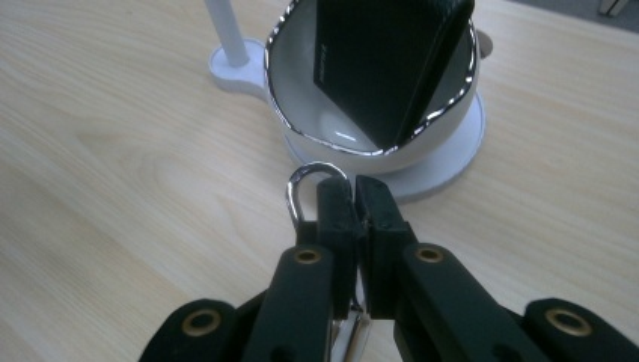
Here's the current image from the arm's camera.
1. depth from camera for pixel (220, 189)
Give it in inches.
10.5 inches
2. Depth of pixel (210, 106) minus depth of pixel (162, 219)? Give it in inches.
2.0 inches
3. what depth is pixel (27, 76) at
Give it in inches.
13.5 inches
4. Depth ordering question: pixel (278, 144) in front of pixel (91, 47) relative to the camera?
yes
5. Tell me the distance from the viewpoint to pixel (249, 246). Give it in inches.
9.5 inches
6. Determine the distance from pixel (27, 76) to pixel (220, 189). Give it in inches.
10.6 inches
